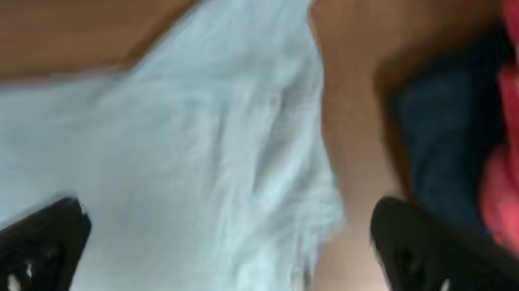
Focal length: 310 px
fingertip plane to the cloth at [180, 141]: 22 cm
sensor-to-navy garment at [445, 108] distance: 24 cm
left or right from the jaws to the cloth at [180, 141]: left
